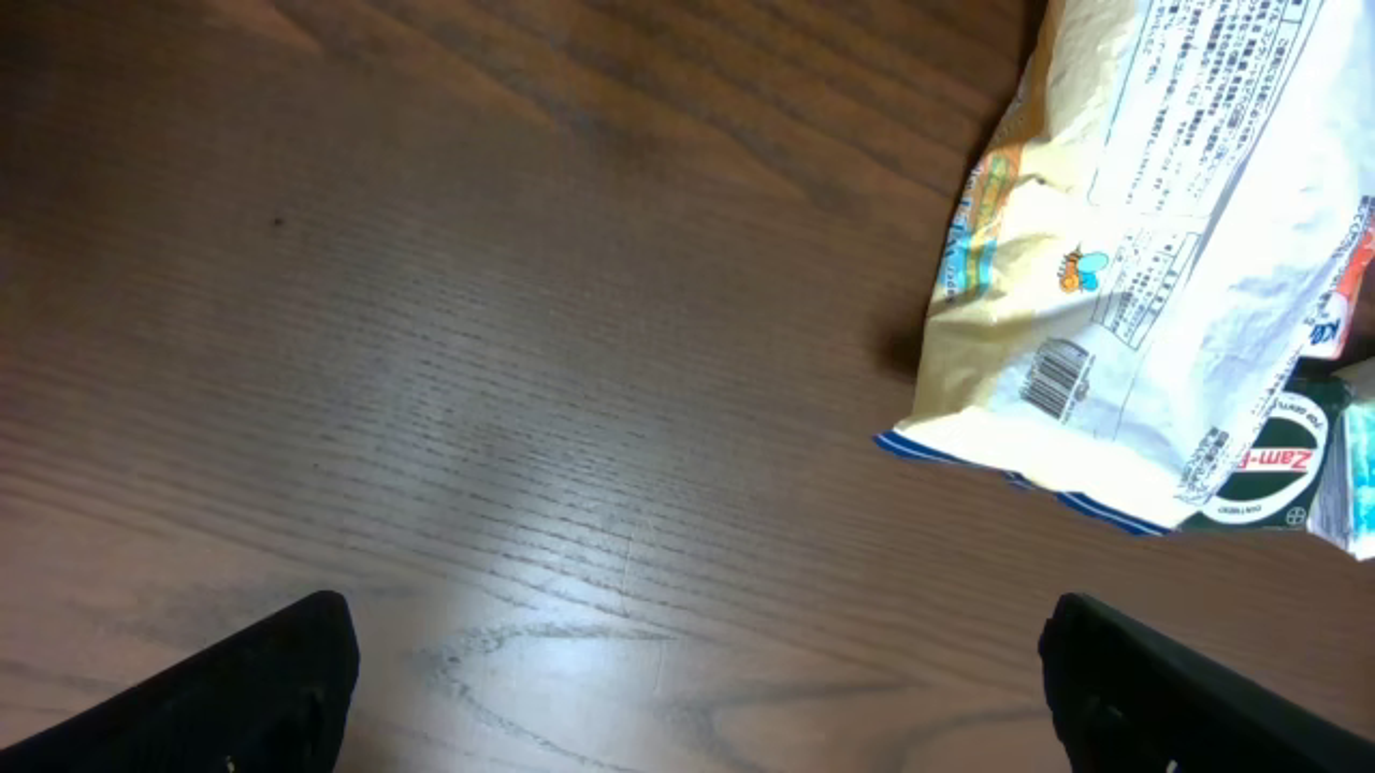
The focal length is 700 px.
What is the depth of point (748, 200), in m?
0.242
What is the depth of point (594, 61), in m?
0.224
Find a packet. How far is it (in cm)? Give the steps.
Pixel: (1163, 222)
Edge pixels: (972, 174), (1327, 292)
Apparent size = √((1327 − 972)² + (292 − 174)²) = 374 px
True size ≈ 11.4 cm
Depth = focal length × true size ÷ apparent size = 700 × 11.4 ÷ 374 = 21.3 cm
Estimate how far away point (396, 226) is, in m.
0.234
